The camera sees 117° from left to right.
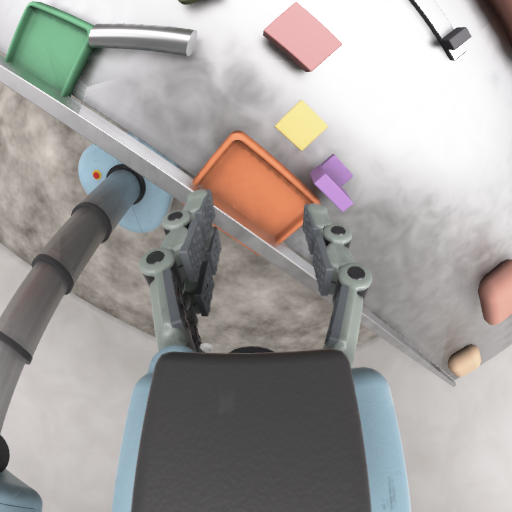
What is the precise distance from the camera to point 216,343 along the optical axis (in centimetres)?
226.0

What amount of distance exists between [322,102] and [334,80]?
3.4 cm

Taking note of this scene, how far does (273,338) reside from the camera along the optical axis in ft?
7.17

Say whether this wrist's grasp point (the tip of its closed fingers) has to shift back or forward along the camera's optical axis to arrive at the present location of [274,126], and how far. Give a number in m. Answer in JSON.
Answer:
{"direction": "forward", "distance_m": 0.142}

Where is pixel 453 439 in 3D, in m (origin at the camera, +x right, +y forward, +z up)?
(1.491, 1.090, -1.385)

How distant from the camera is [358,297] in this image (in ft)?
0.31

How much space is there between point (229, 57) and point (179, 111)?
0.09m

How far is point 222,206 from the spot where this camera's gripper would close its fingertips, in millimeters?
200

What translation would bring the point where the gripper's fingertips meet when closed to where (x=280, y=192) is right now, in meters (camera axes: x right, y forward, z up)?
(0.032, 0.196, 0.071)

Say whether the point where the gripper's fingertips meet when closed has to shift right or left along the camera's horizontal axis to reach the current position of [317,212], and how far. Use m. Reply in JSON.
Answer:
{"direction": "right", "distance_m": 0.032}

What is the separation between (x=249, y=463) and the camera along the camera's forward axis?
0.02 metres

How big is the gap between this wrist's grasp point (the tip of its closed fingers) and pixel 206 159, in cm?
21.6

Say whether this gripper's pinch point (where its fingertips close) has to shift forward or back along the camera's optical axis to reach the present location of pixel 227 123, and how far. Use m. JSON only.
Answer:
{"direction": "forward", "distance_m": 0.139}

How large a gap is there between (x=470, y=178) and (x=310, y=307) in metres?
1.66

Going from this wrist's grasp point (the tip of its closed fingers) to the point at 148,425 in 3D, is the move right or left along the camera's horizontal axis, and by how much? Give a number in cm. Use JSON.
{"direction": "left", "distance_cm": 1.7}

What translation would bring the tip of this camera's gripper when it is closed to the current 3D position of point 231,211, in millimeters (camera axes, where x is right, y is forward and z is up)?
(-36, 197, 44)

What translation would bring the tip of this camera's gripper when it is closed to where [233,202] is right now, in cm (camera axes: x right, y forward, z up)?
(-3.4, 20.7, 5.9)

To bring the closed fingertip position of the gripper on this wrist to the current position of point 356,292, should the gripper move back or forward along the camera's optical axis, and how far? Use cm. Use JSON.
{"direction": "back", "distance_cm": 5.1}

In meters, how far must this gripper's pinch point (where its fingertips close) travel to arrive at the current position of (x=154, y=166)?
0.21

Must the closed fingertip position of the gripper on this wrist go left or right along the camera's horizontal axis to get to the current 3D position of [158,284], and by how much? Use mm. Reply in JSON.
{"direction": "left", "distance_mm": 36}
